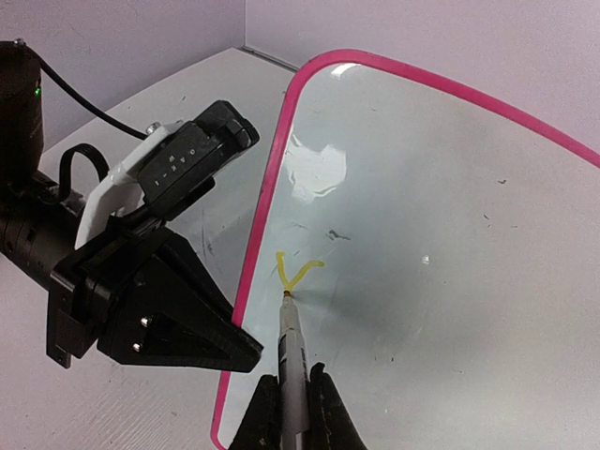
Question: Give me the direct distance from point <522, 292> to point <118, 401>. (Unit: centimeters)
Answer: Approximately 33.2 centimeters.

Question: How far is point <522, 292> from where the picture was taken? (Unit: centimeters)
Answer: About 13.4 centimeters from the camera.

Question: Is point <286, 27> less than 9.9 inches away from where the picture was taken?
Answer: No

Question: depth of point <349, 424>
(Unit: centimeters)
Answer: About 6.3 centimeters.

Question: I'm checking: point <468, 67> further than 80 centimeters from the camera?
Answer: No

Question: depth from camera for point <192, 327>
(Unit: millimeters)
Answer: Depth: 154 millimeters.

